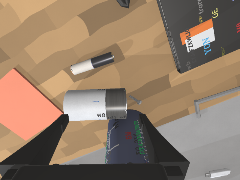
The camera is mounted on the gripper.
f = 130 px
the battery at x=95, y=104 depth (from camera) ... 5.0 in
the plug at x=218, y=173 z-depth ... 8.7 in
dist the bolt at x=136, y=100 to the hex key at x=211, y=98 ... 3.5 in
